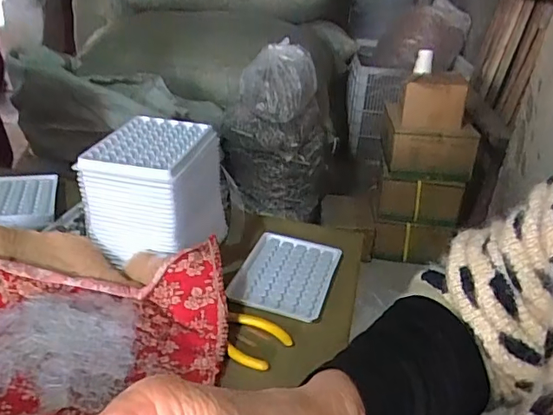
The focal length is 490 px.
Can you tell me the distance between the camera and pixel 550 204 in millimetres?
278

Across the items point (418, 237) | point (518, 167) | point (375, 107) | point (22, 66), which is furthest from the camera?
point (375, 107)

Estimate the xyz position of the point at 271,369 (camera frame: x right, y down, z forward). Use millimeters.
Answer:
(-4, 134, 409)

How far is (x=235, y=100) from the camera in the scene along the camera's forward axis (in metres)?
1.89

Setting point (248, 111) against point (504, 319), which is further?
point (248, 111)

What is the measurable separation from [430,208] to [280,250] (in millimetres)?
1409

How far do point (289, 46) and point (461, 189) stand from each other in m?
0.83

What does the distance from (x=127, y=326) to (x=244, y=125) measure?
1403 mm

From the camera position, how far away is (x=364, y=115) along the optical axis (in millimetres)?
2773

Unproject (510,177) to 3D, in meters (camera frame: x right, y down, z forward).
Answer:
(0.671, -0.086, 1.412)

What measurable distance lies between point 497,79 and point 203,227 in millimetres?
1934

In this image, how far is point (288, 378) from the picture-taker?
40.4 cm

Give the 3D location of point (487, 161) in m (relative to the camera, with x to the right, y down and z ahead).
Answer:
(0.782, -0.172, 1.827)

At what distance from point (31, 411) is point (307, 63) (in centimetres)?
151.2

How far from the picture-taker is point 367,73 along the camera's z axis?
2681mm

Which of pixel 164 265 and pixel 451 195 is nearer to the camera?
pixel 164 265

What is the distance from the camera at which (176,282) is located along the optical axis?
445mm

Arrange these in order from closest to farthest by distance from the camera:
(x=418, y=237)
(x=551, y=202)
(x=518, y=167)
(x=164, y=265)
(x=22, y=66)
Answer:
(x=551, y=202) < (x=164, y=265) < (x=518, y=167) < (x=22, y=66) < (x=418, y=237)

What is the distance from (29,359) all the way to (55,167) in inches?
60.21

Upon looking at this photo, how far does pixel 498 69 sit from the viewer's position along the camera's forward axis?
2.12 m

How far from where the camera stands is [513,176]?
1388 mm

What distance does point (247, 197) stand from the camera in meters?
1.84
